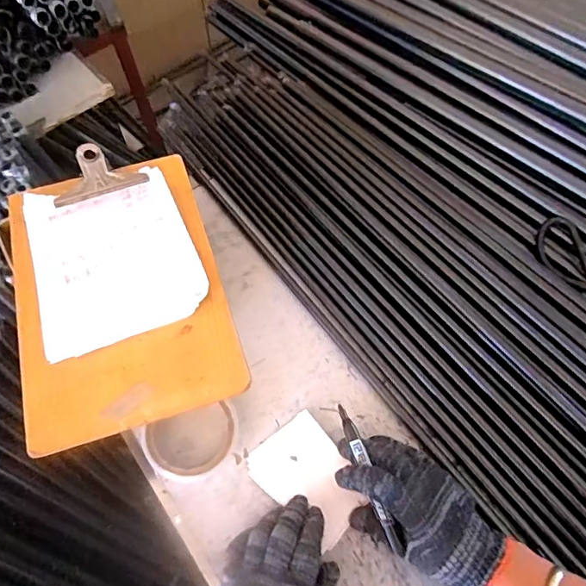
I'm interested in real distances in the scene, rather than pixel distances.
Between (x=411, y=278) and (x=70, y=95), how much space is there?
607 millimetres

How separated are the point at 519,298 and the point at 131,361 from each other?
0.409m

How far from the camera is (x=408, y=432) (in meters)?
0.507

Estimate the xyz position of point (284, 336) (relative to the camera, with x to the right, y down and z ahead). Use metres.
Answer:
(-0.010, 0.051, 0.561)

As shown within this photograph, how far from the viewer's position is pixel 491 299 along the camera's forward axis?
0.536 m

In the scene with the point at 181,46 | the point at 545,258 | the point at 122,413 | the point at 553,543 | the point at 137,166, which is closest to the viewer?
the point at 122,413

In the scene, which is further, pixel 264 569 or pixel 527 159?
pixel 527 159

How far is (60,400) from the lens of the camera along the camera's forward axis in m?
0.411

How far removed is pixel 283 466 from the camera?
0.488 m

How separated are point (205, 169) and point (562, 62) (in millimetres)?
498

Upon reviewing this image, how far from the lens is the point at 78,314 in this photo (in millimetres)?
445

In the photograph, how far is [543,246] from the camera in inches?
23.49

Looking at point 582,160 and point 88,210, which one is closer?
point 88,210

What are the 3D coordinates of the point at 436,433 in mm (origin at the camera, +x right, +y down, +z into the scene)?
(147, 144, 504)

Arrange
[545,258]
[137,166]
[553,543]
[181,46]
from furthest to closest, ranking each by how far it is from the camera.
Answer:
[181,46], [545,258], [137,166], [553,543]

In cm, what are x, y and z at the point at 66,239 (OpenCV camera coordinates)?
(-22.9, -5.4, 48.0)

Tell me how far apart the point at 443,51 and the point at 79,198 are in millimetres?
552

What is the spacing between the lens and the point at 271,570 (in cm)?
40.8

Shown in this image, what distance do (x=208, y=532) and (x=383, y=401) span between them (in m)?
0.220

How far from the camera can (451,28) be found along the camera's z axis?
712 millimetres

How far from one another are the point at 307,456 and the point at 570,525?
9.78 inches

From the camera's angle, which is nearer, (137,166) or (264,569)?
(264,569)

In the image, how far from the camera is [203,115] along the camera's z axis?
70.3 centimetres
